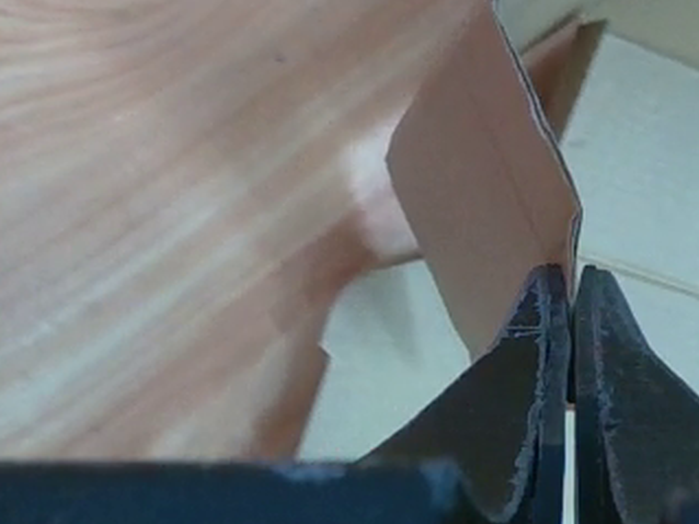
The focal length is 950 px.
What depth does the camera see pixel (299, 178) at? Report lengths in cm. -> about 23.5 centimeters
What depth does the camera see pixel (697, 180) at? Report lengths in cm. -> about 24.2 centimeters
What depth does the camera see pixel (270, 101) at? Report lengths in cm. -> about 23.1 centimeters
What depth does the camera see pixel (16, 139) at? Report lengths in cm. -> about 22.4 centimeters
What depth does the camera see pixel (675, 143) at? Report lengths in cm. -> about 23.9 centimeters
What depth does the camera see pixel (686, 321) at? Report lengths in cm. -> about 25.2 centimeters
